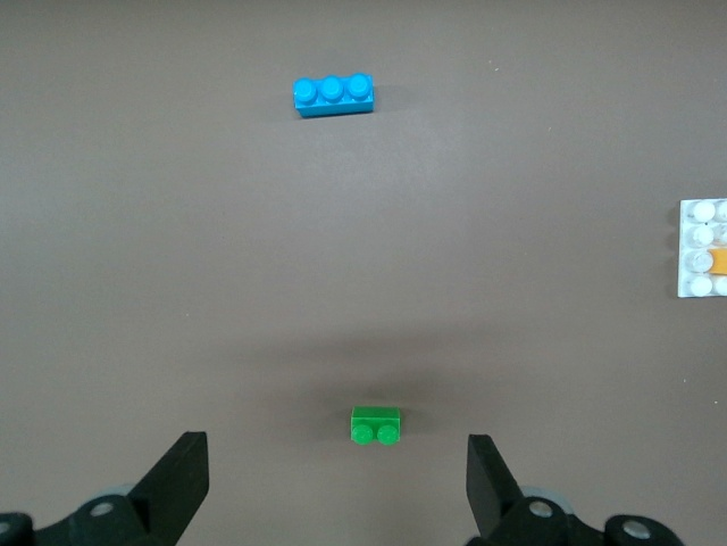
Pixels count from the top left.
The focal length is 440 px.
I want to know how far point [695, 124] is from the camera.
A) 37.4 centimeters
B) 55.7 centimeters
B) 55.7 centimeters

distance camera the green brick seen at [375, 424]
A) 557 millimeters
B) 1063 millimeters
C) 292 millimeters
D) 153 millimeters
A) 557 millimeters

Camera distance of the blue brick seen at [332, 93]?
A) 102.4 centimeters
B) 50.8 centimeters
B) 50.8 centimeters

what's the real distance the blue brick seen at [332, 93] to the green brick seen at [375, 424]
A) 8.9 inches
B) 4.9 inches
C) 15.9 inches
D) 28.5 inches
C) 15.9 inches

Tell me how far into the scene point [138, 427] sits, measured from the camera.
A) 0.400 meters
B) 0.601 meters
B) 0.601 meters

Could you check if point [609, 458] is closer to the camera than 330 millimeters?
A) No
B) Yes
A) No

